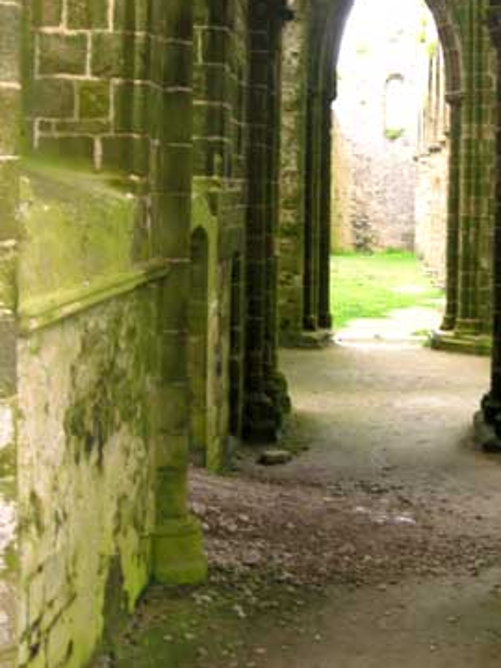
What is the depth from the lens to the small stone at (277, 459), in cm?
982.4
